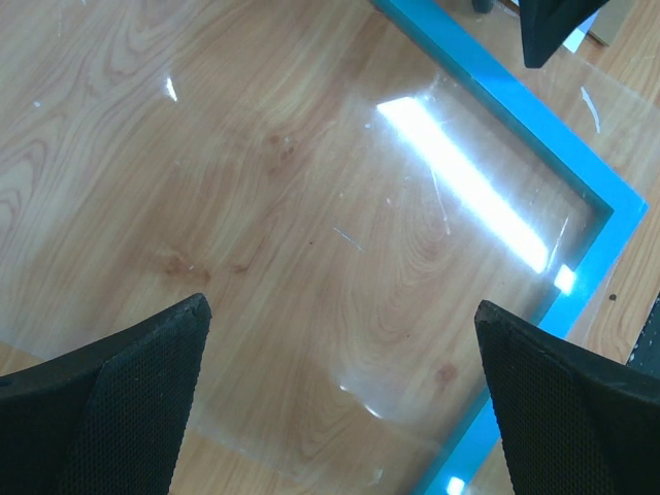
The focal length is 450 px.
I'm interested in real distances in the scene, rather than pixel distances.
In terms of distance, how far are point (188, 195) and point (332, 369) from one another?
0.429 feet

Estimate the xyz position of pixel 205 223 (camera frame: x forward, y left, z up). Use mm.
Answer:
(255, 70, 14)

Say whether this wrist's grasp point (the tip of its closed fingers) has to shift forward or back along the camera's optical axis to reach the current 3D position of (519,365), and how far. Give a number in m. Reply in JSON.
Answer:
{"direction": "back", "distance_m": 0.037}

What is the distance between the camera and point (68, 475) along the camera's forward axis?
0.253 ft

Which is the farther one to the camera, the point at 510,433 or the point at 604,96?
the point at 604,96

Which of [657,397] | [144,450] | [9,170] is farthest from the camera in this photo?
[9,170]

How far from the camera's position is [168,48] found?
0.256 m

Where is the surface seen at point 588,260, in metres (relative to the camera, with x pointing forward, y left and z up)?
(0.275, -0.163, -0.008)

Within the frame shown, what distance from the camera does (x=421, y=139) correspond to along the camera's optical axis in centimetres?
27.9

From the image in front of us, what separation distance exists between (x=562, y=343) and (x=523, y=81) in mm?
243

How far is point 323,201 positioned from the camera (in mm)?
267

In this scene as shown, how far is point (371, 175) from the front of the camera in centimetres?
27.3

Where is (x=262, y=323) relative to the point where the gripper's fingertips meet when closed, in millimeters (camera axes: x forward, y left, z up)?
(109, 42, -24)

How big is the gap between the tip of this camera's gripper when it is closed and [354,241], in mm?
123

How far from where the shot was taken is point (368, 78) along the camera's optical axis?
275mm

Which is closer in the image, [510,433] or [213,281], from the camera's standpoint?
[510,433]

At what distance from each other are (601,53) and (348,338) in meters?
0.266

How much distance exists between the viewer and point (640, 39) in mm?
312

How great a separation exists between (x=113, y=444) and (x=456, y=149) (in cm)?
25.1

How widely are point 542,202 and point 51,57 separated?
30.6cm

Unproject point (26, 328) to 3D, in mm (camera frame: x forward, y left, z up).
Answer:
(236, 160, -43)

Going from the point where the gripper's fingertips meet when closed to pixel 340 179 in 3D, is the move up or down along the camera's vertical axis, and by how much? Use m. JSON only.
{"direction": "up", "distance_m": 0.061}

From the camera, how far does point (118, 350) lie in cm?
9.9

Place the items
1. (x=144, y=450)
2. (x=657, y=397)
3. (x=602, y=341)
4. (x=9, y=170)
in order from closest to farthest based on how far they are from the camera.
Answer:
(x=657, y=397), (x=144, y=450), (x=9, y=170), (x=602, y=341)

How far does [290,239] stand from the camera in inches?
10.34

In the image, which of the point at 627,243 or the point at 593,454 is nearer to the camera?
the point at 593,454

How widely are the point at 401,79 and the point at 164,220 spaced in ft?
0.547
